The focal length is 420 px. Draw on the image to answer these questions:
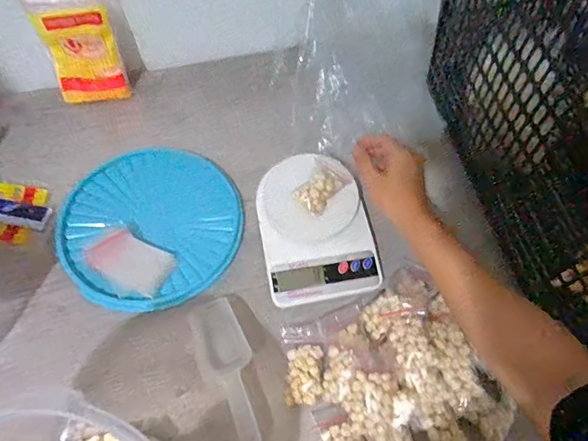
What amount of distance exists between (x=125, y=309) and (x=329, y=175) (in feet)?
0.895

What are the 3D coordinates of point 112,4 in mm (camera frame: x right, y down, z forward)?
(-233, -278, 550)

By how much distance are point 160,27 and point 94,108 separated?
14.6 cm

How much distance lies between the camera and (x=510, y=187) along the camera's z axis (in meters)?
0.403

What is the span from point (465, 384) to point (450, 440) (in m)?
0.057

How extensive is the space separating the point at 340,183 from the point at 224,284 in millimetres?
179

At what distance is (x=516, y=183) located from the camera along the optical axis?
396mm

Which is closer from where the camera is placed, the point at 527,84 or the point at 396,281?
the point at 527,84

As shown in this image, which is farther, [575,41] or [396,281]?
[396,281]

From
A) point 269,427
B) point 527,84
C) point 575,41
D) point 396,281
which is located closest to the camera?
point 575,41

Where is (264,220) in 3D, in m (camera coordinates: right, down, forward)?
(-0.034, 0.000, 0.498)

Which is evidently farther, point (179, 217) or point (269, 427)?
point (179, 217)

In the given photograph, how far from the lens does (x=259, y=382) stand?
0.446 meters

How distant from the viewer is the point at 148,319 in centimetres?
46.6

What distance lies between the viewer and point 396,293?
1.524 ft

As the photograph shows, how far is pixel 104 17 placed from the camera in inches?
20.52

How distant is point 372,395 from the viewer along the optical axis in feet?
1.309

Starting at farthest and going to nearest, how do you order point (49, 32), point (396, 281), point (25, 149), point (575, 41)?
point (25, 149)
point (49, 32)
point (396, 281)
point (575, 41)

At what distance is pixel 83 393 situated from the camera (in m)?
0.429

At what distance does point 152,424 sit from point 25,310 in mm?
185

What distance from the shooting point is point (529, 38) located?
1.169ft

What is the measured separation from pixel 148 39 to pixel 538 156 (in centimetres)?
50.8

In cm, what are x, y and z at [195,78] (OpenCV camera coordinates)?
(-14.1, -20.5, 61.0)
